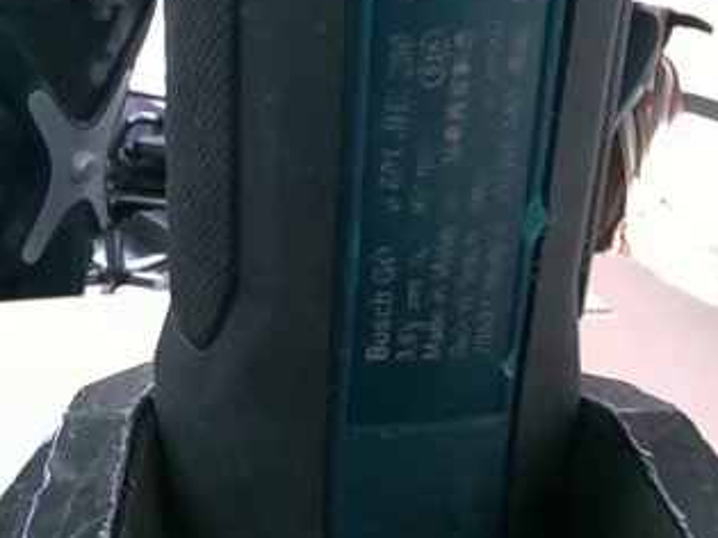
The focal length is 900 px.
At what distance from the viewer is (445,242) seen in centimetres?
6.4

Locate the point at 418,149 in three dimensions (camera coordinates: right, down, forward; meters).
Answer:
(0.004, -0.008, 0.061)

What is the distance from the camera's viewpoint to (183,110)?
0.07 meters

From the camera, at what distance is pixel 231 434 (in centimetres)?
7.0

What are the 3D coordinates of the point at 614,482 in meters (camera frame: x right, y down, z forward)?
(0.021, 0.017, 0.073)

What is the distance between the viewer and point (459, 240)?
6.4 cm

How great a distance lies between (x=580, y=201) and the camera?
2.65 inches

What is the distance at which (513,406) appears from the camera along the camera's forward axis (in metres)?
0.07

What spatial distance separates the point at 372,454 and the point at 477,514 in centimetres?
1.1

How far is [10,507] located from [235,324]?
0.02 m

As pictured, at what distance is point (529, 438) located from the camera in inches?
2.88

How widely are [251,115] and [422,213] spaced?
0.01m

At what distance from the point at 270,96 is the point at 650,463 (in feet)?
0.13

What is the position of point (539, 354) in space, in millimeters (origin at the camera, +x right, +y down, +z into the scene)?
(14, 7, 70)

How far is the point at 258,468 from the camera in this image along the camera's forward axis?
70 millimetres

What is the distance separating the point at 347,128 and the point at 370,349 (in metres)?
0.02

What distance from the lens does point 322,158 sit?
0.06m
